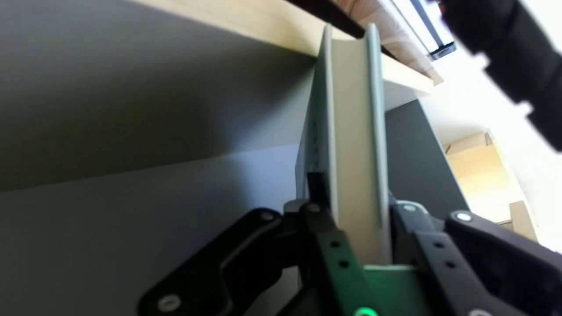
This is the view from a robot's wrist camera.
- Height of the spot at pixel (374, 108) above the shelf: 20.2 cm.
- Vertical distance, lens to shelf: 23.9 cm.
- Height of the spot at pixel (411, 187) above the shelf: 8.6 cm.
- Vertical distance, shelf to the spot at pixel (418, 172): 10.6 cm.
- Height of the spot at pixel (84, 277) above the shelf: 0.0 cm.
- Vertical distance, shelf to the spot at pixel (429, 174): 12.1 cm.
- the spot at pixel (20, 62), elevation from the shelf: 14.4 cm.
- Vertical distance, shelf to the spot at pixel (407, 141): 11.1 cm.
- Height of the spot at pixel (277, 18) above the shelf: 18.2 cm.
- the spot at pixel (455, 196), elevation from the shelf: 14.5 cm.
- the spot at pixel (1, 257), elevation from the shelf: 0.0 cm.
